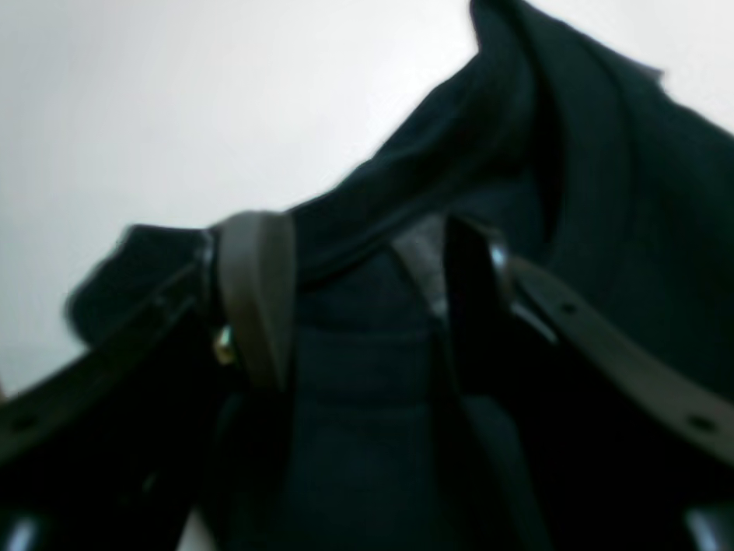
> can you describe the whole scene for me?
two dark gripper fingers reach in from the bottom corners over a crumpled, very dark item with folds and seams. it's lying on a plain, pale surface. the picture is a bit blurry, especially around the gripper.
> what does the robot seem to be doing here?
handling a piece of clothing or cloth
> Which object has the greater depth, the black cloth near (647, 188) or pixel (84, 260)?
pixel (84, 260)
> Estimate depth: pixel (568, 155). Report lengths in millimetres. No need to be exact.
142
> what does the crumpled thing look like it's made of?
it looks like soft, dark fabric.
